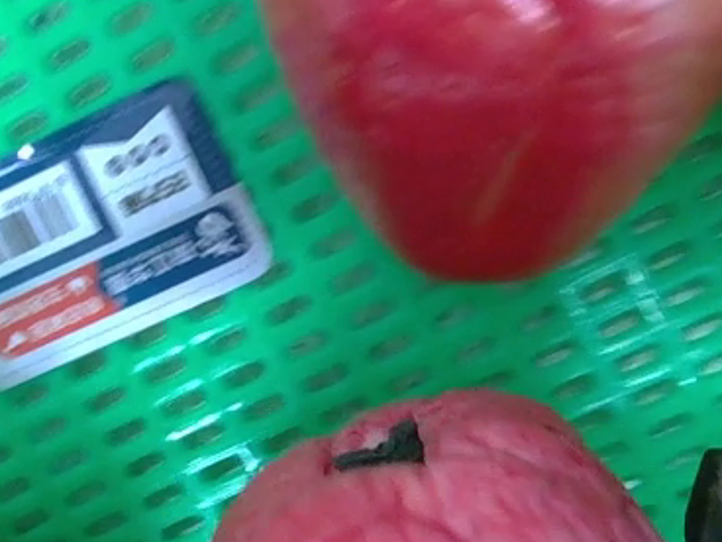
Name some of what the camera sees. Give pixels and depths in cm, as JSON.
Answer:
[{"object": "label sticker", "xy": [87, 234], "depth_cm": 12.4}]

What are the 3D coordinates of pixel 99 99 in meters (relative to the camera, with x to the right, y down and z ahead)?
(-0.042, -0.028, 0.119)

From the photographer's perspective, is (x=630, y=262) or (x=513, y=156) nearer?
(x=513, y=156)

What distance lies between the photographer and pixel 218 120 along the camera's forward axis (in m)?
0.120

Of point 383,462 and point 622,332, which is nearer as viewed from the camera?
point 383,462

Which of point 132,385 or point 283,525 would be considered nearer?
point 283,525

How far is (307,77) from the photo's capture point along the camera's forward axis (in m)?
0.086

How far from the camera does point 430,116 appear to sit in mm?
82

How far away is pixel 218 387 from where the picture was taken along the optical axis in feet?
0.427

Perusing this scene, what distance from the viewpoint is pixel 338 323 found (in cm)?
12.8

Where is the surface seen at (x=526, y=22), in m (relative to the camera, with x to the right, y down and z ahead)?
(0.016, -0.024, 0.075)

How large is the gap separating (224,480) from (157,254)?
4.1 cm

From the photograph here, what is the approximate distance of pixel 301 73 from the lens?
8.7 centimetres

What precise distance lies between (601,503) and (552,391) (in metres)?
0.046

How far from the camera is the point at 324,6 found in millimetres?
79

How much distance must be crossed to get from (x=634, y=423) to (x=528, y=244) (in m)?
0.055

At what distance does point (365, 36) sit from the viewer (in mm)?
79

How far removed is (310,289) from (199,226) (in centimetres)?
2.1
